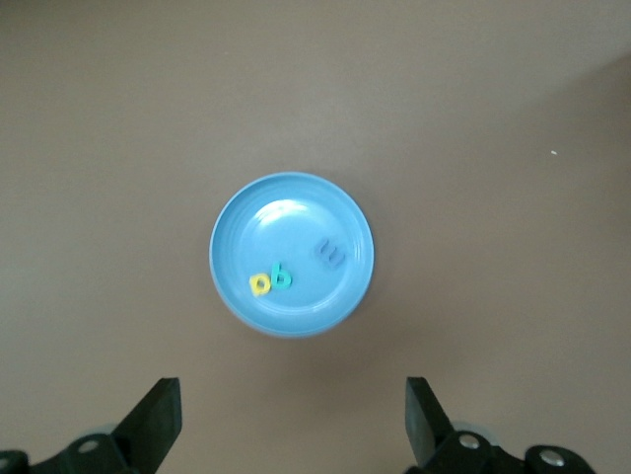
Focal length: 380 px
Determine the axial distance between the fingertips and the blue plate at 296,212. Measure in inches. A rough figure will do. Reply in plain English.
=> Still 12 in.
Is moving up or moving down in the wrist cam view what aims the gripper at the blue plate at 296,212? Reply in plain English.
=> Up from the camera's view.
